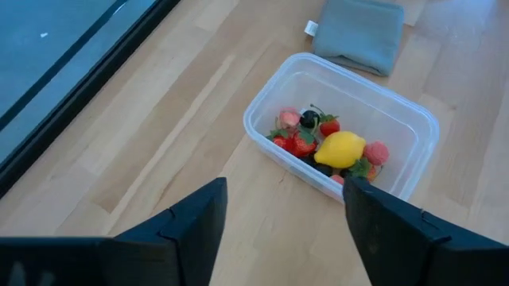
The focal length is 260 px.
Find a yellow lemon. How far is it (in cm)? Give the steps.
Position in the image: (338, 154)
Endpoints: (323, 143), (361, 155)
Size in pixels = √((361 - 323)² + (155 - 143)²) = 40 px
Physical size ≈ 4.6 cm
Distance = focal length · physical size / size in pixels = 260 · 4.6 / 40 = 29.9 cm
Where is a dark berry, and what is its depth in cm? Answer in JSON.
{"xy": [310, 116], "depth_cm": 33.0}
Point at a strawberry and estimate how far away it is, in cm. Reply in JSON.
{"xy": [329, 126], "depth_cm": 32.9}
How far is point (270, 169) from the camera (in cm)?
33.1
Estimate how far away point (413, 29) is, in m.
0.405
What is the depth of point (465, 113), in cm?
34.5
